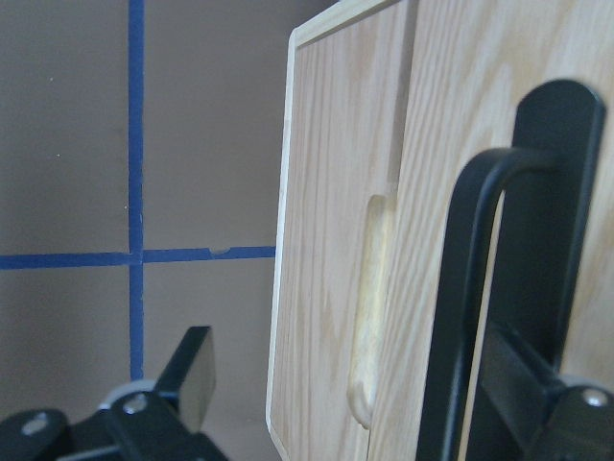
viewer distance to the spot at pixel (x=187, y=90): 33 cm.
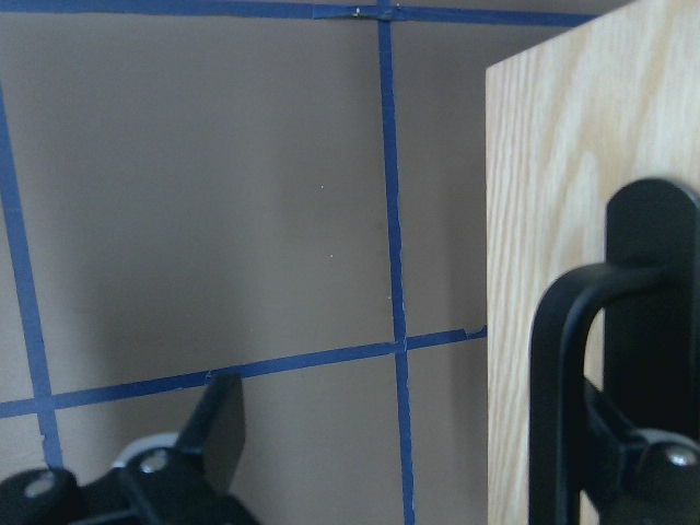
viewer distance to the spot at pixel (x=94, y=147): 31 cm.
